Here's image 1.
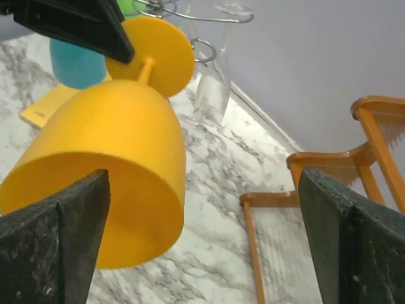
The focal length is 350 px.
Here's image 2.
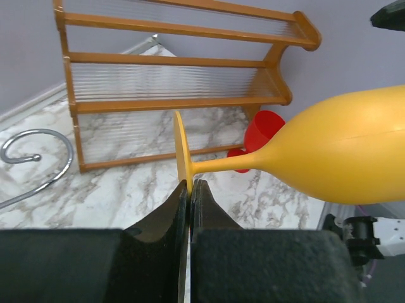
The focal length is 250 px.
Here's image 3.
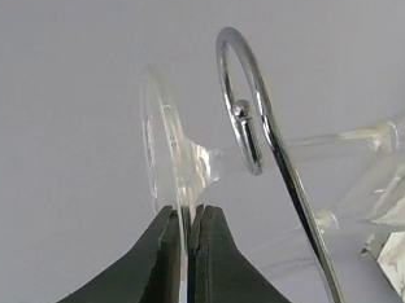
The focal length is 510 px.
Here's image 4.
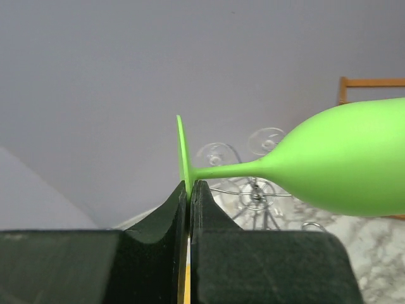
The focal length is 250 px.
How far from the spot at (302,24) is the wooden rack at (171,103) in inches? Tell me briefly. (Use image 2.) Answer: It's about 13.7 inches.
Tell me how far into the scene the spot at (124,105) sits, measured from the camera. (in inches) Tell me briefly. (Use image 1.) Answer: Approximately 7.0 inches.
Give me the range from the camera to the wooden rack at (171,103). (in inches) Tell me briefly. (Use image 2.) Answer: About 19.1 inches.
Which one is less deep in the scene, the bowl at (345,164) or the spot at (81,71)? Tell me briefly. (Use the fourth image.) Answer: The bowl at (345,164) is closer to the camera.
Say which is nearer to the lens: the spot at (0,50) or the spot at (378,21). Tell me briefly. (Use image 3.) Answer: It's the spot at (0,50).
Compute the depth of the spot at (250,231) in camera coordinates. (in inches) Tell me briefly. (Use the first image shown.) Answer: Its depth is about 24.4 inches.
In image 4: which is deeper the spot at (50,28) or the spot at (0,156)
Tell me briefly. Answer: The spot at (0,156) is more distant.
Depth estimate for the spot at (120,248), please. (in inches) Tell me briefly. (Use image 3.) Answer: Depth: 22.1 inches.
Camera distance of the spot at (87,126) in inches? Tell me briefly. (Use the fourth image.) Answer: 22.7 inches, roughly.
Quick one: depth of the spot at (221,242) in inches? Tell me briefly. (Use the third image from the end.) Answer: That's 1.3 inches.
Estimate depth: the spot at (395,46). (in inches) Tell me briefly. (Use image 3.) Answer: 19.0 inches or so.
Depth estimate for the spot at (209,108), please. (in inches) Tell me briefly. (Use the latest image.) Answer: I'd say 25.3 inches.
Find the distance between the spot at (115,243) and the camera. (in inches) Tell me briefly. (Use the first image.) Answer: The camera is 6.8 inches from the spot at (115,243).
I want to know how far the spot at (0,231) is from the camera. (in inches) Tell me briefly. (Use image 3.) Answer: Close to 19.0 inches.
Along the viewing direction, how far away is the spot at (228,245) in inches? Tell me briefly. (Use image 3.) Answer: 4.3 inches or so.
